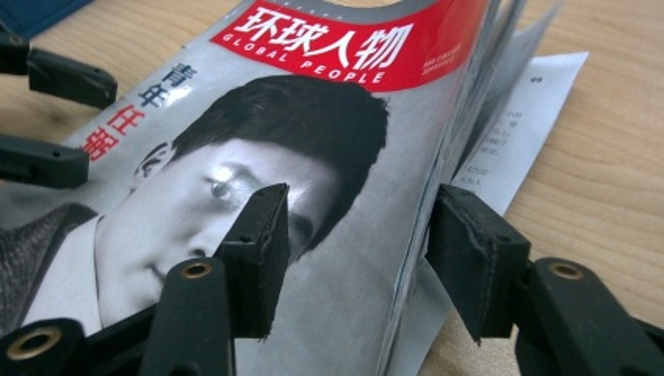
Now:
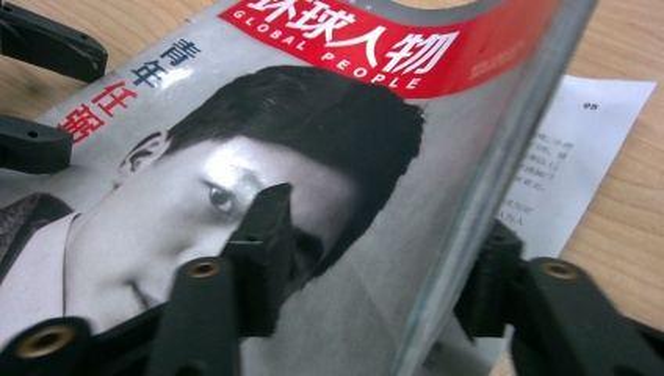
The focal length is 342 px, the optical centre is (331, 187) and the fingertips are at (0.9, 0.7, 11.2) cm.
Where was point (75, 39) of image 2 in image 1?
[90, 73]
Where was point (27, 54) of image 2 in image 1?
[51, 88]
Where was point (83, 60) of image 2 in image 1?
[97, 90]
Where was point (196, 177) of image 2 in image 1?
[199, 176]
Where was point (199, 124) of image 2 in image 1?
[199, 132]
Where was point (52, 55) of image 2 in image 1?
[71, 88]
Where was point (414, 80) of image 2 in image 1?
[379, 74]
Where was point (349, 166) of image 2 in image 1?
[329, 156]
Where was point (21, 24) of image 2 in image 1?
[45, 64]
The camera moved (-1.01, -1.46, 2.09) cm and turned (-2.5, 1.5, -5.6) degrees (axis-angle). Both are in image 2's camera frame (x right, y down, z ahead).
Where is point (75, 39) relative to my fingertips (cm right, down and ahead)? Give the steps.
In image 1: (90, 73)
Lens distortion: small
Without the rotation = (90, 73) rotated by (2.5, -1.5, 5.6) degrees = (86, 29)
Disparity in x = 86 - 75 = 11 px
Pixels from centre = 86 - 331 = -245 px
Depth = (focal length · move right - pixels from centre · move ahead) / disparity = (342 · (-1.01) - (-245) · 2.09) / 11 = (-345.42 - (-512.05)) / 11 = 166.63 / 11 = 15.1 cm
Right of the camera = (x - centre x) · depth / focal length = (75 - 331) · 15.1 / 342 = -11.3 cm
Down from the camera = (y - centre y) · depth / focal length = (39 - 187) · 15.1 / 342 = -6.5 cm
Offset = (right, down, depth) - fingertips = (-11.3, -6.5, 15.1) - (0.9, 0.7, 11.2) = (-12.2, -7.2, 3.9) cm
Would closing now pinch that exact spot? no
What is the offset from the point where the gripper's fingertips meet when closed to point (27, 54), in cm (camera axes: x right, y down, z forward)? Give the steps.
In image 1: (51, 88)
Lens distortion: small
Without the rotation = (51, 88) rotated by (2.5, -1.5, 5.6) degrees = (43, 41)
Disparity in x = 43 - 27 = 16 px
Pixels from centre = 43 - 331 = -288 px
Depth = (focal length · move right - pixels from centre · move ahead) / disparity = (342 · (-1.01) - (-288) · 2.09) / 16 = (-345.42 - (-601.92)) / 16 = 256.5 / 16 = 16.0 cm
Right of the camera ≈ -14.4 cm
Down from the camera ≈ -6.4 cm
Offset = (right, down, depth) - fingertips = (-14.4, -6.4, 16.0) - (0.9, 0.7, 11.2) = (-15.3, -7.1, 4.8) cm
Would closing now pinch that exact spot? no
